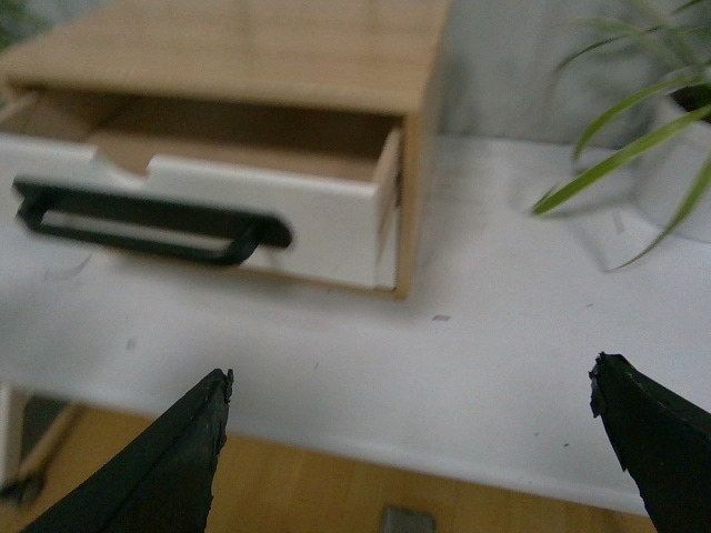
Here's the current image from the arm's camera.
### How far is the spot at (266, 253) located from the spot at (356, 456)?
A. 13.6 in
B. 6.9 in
B

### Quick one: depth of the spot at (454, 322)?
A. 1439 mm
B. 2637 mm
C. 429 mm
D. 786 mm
C

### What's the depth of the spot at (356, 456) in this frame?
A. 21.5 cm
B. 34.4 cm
B

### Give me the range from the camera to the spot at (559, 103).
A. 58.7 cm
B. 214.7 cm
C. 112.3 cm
A

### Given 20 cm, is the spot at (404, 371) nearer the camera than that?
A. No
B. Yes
A

